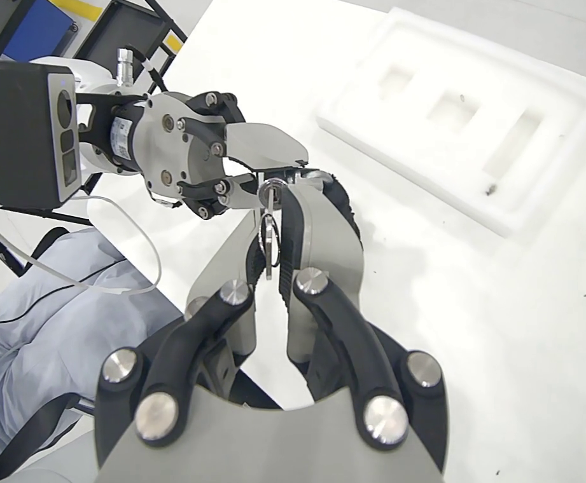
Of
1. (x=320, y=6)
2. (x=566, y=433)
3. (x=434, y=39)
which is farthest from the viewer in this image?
(x=320, y=6)

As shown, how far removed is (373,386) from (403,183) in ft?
1.329

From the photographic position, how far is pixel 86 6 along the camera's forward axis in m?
1.800

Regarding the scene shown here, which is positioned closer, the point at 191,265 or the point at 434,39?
the point at 434,39

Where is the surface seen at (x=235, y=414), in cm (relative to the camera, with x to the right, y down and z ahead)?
(-1.1, 3.3, 6.1)

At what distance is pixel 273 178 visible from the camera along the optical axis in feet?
0.578

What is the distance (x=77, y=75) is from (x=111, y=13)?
1188 millimetres

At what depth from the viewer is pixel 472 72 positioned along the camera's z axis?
38.2cm

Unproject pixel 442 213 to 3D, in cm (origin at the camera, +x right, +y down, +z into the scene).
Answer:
(19.9, -3.7, 41.0)

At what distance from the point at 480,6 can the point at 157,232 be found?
1352mm

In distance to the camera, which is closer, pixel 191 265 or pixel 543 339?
pixel 543 339

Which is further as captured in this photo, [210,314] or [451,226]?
[451,226]

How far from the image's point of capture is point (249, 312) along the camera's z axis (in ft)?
0.295

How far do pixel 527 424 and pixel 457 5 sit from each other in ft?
4.406

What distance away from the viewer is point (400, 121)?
40.7 cm

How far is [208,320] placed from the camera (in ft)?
0.264

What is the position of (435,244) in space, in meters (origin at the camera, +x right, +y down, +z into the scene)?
(0.187, 0.005, 0.409)

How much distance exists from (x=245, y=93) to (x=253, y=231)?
19.53 inches

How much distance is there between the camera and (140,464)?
5.3 cm

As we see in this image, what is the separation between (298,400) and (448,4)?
141.0 cm

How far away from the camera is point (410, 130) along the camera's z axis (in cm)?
40.2

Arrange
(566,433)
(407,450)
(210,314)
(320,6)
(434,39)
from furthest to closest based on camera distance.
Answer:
1. (320,6)
2. (434,39)
3. (566,433)
4. (210,314)
5. (407,450)

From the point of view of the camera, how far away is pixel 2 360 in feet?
2.155
